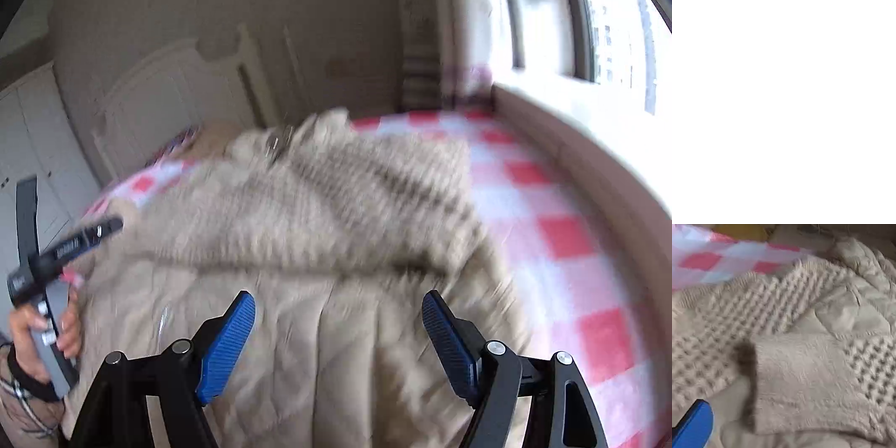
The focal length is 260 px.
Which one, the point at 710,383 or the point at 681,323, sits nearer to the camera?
the point at 710,383

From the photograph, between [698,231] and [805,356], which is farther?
[698,231]

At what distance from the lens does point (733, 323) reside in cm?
25.4

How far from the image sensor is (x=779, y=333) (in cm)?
24.7

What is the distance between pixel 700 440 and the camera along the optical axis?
3.97 inches

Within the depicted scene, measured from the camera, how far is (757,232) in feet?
3.113

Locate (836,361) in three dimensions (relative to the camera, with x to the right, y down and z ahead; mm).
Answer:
(47, 23, 228)

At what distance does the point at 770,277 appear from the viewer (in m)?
0.317

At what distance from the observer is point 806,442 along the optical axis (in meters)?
0.165

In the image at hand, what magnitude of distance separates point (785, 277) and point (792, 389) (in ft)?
0.517

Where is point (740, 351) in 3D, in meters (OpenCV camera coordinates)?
(-0.039, 0.014, 0.227)

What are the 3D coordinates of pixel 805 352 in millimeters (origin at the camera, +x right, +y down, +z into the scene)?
(19, 15, 232)

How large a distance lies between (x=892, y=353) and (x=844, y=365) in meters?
0.057

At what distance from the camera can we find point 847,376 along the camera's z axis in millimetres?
217

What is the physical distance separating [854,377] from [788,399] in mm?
63

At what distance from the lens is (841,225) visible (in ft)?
3.418

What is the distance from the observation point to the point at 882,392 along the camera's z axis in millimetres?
205

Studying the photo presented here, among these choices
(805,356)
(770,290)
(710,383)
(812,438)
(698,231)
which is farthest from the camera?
(698,231)

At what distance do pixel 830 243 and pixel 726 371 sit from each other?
823 mm

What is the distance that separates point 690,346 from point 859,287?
21.1 centimetres

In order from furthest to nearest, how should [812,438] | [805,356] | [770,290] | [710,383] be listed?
[770,290]
[805,356]
[710,383]
[812,438]

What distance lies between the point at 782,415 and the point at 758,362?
0.180 ft
